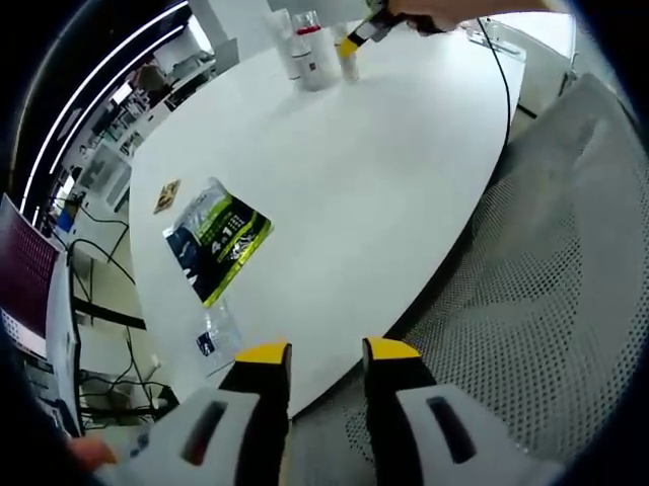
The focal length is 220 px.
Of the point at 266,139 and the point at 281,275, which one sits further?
the point at 266,139

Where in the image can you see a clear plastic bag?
[216, 334]

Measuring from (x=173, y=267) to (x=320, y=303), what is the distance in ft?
0.687

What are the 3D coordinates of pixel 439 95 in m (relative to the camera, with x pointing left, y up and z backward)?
(-0.187, 0.248, -0.260)

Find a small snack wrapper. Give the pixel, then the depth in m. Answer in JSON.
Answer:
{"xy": [167, 195], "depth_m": 0.308}

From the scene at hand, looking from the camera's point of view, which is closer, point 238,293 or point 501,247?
point 501,247

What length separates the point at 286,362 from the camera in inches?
3.32

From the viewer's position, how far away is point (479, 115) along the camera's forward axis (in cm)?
22.4

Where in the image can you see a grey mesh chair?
[548, 304]

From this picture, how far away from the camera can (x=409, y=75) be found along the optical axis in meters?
0.306

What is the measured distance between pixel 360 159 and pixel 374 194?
54mm

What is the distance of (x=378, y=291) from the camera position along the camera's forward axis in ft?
0.545

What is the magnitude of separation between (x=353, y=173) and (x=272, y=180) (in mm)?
98

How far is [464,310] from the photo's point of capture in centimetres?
14.2

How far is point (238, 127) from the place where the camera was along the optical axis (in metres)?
0.338

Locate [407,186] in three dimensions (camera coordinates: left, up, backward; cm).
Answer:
(-7.9, 5.7, -19.9)

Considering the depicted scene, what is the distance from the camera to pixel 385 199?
0.199 meters

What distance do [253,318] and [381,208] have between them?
15.8 cm

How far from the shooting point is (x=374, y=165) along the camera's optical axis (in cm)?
21.9

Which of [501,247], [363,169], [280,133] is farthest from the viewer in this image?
[280,133]
